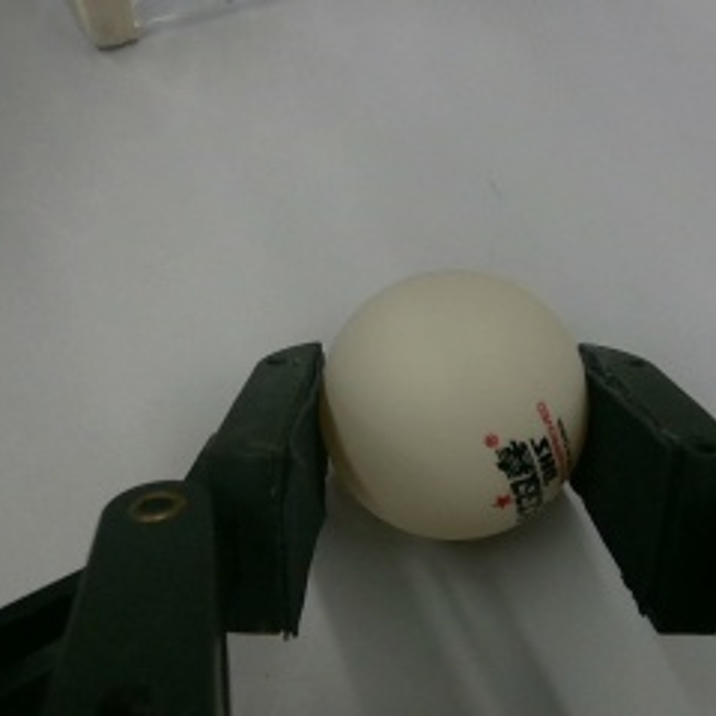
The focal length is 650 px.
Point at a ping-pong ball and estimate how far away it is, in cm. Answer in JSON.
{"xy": [454, 410], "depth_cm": 7.5}
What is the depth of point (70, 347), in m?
0.120
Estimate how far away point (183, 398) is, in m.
0.117
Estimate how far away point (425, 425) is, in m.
0.076
